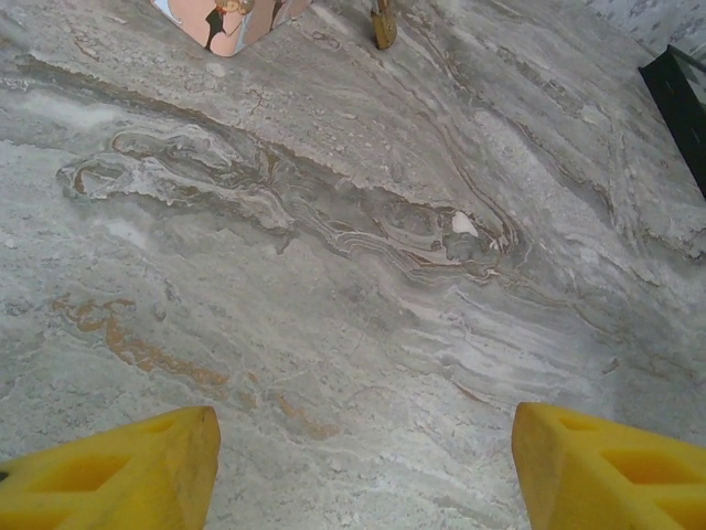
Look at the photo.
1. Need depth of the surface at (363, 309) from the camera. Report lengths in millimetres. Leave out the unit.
226
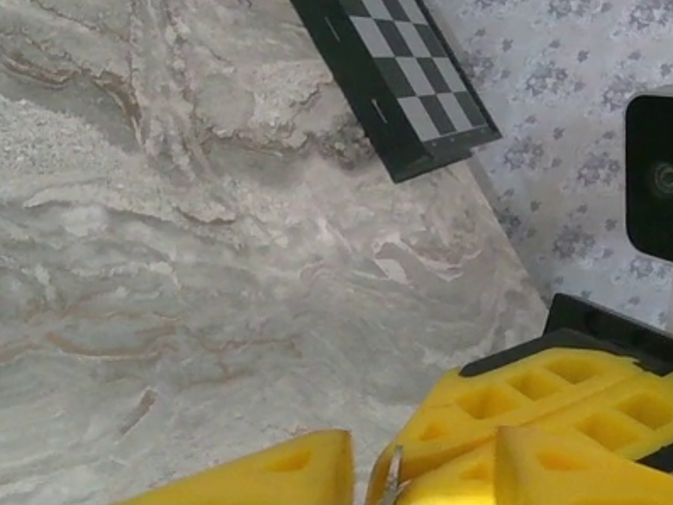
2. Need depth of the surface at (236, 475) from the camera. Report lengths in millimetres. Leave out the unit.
78
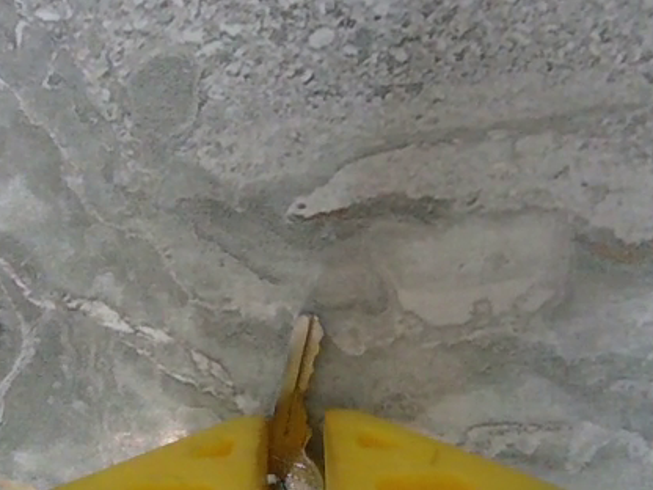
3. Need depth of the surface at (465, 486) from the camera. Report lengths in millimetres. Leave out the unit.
72
